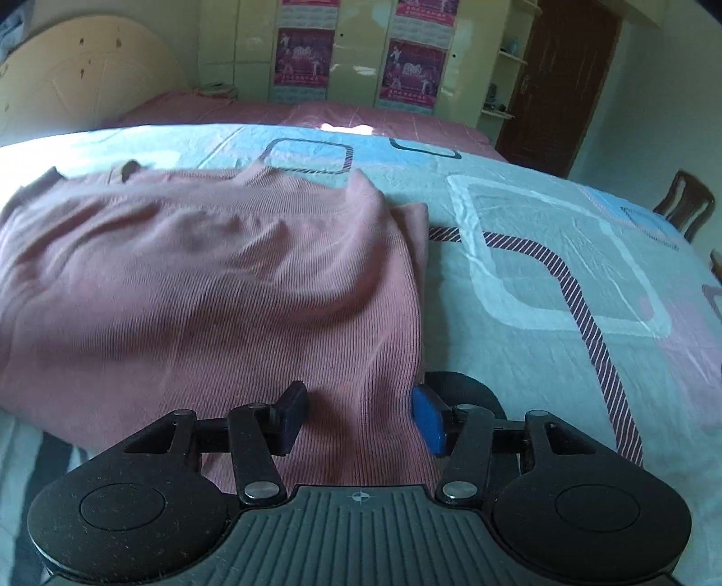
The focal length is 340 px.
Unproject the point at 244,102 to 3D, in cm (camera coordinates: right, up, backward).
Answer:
(-68.0, 122.2, -160.4)

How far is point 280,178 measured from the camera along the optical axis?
30.4 centimetres

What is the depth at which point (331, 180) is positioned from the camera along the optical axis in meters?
0.33

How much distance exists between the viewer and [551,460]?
60 millimetres

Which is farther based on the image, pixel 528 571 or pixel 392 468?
pixel 392 468

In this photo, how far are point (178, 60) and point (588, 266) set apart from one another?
247.3cm

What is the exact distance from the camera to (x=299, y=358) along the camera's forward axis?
172 millimetres

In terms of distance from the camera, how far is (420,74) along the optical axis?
6.135ft

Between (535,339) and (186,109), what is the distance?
6.360 ft

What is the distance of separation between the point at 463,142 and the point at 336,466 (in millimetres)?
1503

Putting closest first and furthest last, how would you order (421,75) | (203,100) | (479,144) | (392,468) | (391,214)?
(392,468) < (391,214) < (479,144) < (203,100) < (421,75)

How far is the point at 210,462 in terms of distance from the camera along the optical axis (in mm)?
115

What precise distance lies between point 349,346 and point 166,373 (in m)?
0.10

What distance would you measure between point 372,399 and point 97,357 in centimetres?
15.1

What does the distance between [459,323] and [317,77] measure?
2391 millimetres

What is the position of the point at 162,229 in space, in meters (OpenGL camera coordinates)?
(-0.146, 0.060, -0.212)

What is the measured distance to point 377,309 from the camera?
201mm

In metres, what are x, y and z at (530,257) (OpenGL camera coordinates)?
(0.154, 0.049, -0.277)

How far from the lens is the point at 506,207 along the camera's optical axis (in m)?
0.34

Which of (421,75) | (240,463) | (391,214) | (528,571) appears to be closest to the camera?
(528,571)

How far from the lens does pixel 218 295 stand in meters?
0.17

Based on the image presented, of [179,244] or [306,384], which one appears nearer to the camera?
[306,384]

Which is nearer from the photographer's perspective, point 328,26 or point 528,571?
point 528,571
